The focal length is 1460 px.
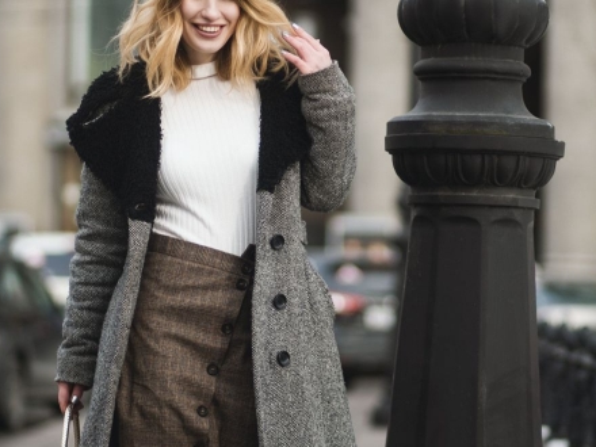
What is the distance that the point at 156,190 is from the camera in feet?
11.2

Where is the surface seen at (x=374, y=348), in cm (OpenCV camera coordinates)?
(85, 139, 1627)

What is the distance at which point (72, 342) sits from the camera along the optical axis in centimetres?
354

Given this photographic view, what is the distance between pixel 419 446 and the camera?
3273mm

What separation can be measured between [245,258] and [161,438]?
45cm

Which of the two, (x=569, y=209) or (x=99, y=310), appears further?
(x=569, y=209)

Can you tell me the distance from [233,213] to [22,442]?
321 inches

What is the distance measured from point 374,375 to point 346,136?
1476cm

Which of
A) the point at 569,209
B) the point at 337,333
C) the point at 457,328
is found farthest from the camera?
the point at 569,209

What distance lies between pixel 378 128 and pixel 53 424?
19436 millimetres

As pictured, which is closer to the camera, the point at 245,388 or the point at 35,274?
the point at 245,388

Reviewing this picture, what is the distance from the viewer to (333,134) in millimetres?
3387

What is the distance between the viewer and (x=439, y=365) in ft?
10.7

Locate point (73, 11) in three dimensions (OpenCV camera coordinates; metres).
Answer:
(-5.37, -5.08, 34.93)

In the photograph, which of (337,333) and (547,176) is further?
(337,333)

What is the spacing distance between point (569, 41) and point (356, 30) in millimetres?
5125

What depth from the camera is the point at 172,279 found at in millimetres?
3358

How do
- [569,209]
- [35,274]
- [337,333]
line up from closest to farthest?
[35,274] < [337,333] < [569,209]

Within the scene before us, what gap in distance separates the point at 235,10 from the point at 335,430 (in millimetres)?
1010

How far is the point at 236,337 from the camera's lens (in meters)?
3.35

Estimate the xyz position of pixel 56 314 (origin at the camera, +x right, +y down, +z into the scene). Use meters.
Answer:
(-2.14, 0.81, 12.93)

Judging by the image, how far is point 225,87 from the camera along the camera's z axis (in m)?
3.50

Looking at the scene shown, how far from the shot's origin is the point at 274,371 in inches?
129
